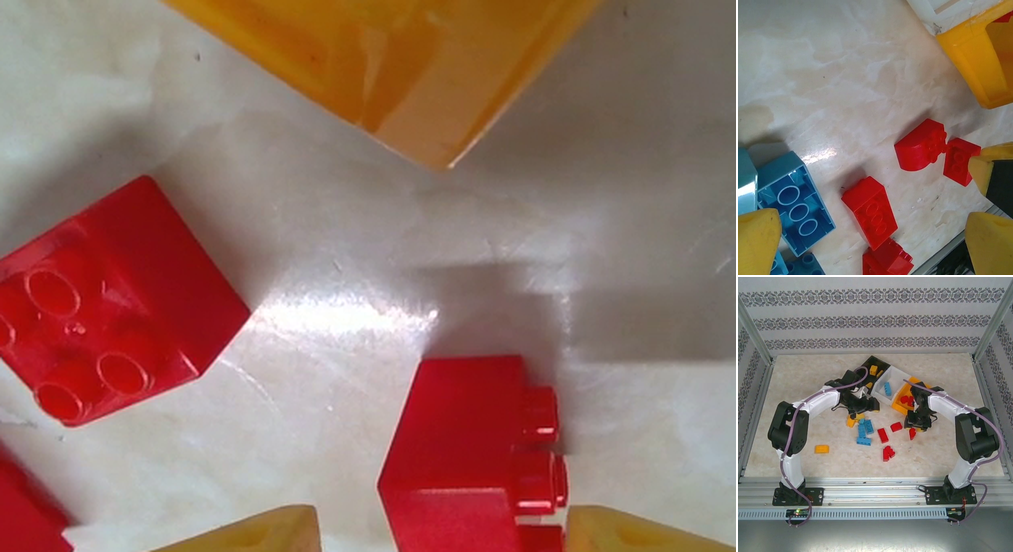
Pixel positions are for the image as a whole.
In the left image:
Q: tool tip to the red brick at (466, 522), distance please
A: 0.004 meters
